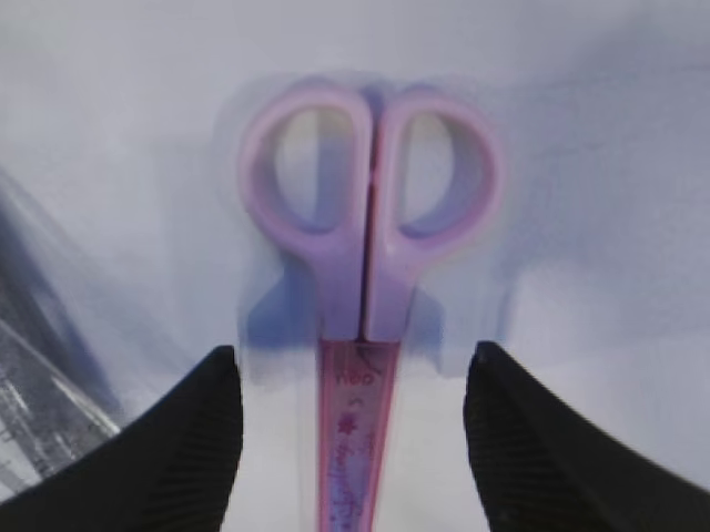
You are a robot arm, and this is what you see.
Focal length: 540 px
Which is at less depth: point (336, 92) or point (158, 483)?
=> Looks like point (158, 483).
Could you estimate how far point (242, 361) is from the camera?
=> Close to 12.9 cm.
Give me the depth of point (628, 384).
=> About 13.5 cm from the camera.
